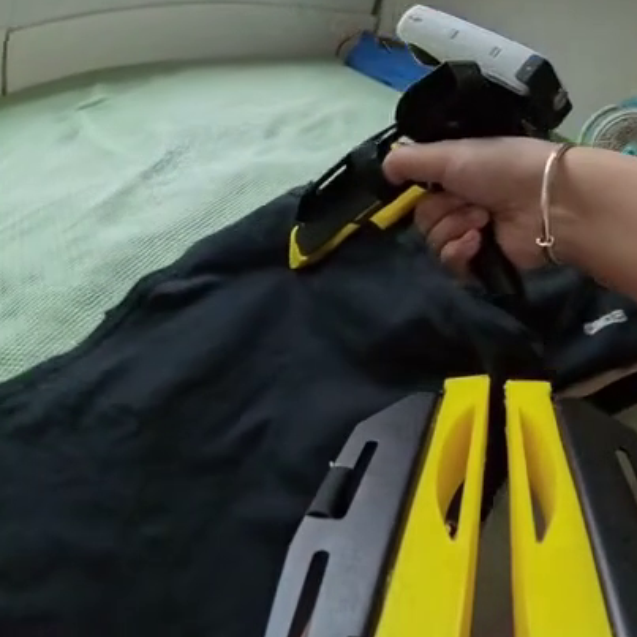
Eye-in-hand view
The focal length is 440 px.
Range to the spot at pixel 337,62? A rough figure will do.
7 ft
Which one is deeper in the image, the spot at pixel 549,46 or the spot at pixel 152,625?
The spot at pixel 549,46
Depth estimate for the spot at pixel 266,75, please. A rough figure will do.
6 ft
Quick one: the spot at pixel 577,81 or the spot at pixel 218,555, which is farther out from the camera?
The spot at pixel 577,81
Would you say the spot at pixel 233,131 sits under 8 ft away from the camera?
Yep
